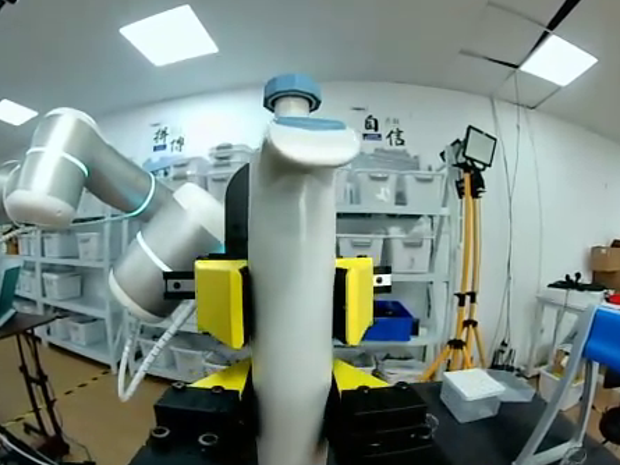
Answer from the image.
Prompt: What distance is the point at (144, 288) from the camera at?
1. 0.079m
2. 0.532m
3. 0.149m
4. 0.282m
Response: 4.

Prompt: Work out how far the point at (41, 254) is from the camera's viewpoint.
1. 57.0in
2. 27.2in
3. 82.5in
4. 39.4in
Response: 3.

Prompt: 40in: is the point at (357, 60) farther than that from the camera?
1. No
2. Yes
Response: 2.

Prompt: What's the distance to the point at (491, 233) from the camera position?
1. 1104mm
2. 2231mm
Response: 2.

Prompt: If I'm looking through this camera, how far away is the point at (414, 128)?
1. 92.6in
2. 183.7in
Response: 1.

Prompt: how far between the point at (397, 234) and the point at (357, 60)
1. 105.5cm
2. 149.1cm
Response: 2.

